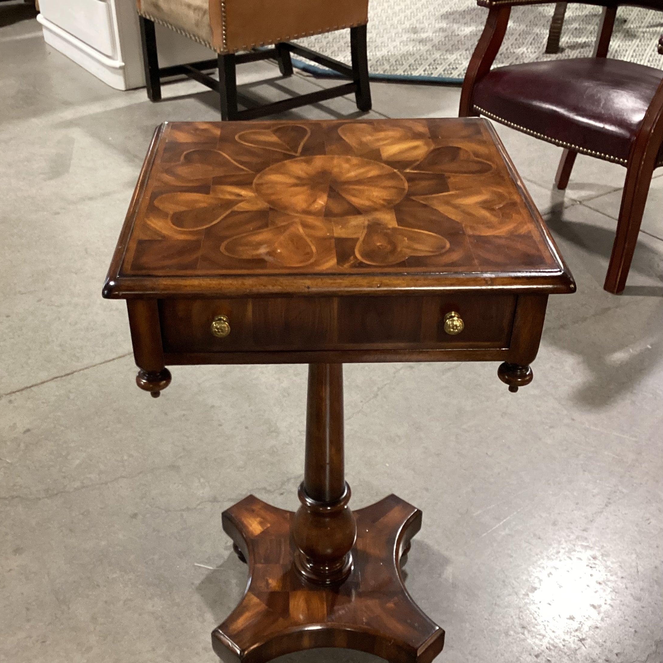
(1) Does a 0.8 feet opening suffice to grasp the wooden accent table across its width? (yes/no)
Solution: no
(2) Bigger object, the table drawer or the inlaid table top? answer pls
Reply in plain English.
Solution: Setting the table drawer against the inlaid table top, the bigger one is the inlaid table top.
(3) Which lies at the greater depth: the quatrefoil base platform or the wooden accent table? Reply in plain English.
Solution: Depth comparison of the quatrefoil base platform and the wooden accent table: the farther is the quatrefoil base platform.
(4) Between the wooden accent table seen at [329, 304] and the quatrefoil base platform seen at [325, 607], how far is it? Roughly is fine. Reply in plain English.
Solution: Going straight from the quatrefoil base platform seen at [325, 607] to the wooden accent table seen at [329, 304] covers 2 feet.
